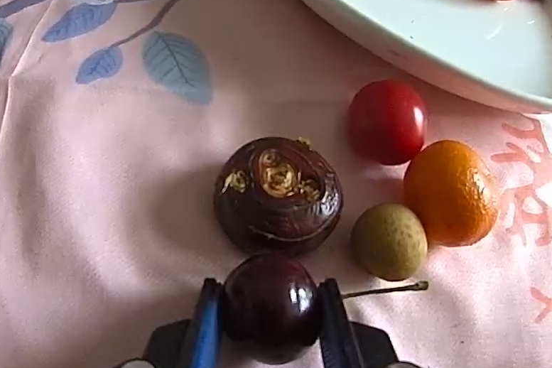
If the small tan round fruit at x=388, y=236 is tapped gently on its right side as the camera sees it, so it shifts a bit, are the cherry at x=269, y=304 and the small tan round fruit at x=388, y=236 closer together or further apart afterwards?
closer together
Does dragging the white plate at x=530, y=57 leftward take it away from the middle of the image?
no
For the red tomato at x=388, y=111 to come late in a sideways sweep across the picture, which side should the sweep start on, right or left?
left
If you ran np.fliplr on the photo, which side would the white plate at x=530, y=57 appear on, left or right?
left
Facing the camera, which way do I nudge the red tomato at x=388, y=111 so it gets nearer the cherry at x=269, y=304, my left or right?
right
